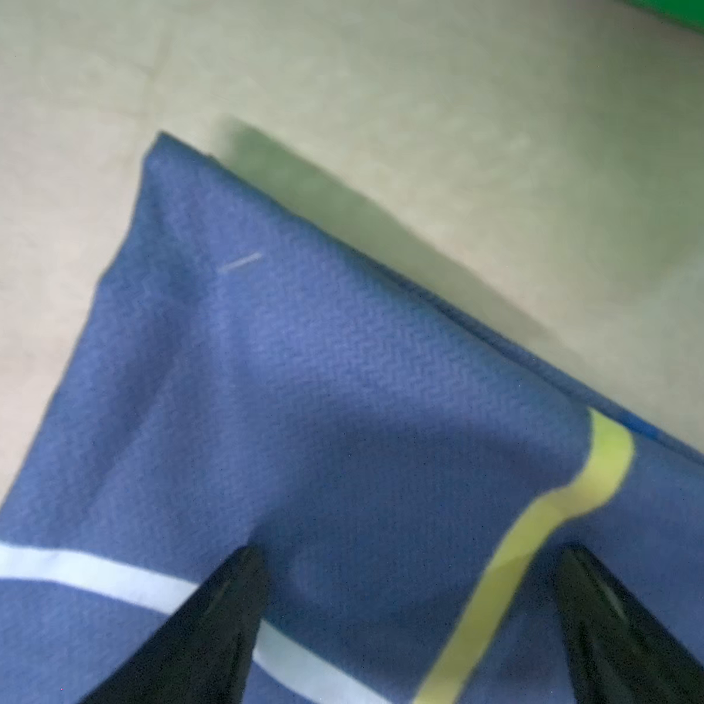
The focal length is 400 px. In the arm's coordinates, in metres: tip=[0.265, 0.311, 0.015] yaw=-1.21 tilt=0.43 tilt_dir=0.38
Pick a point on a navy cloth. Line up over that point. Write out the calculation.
Navy cloth: pixel (285, 404)
Where the gripper would land: (412, 574)
Gap right in the image: about -0.029 m
Gap up in the image: about 0.040 m
Image right, in the arm's axes = (cos(yaw), sin(yaw)) = (cos(-1.21), sin(-1.21)) = (0.353, -0.936)
Image up, in the arm's axes = (-sin(yaw), cos(yaw)) = (0.936, 0.353)
Move = gap right * image right + gap up * image up = -0.029 * (0.353, -0.936) + 0.040 * (0.936, 0.353) = (0.027, 0.041) m
Goal = tip + move = (0.265, 0.311) + (0.027, 0.041) = (0.292, 0.352) m
Distance to move = sqrt(0.027^2 + 0.041^2) = 0.049 m
Lined up before moving (within 0.02 m)? 0.049 >= 0.02, so no
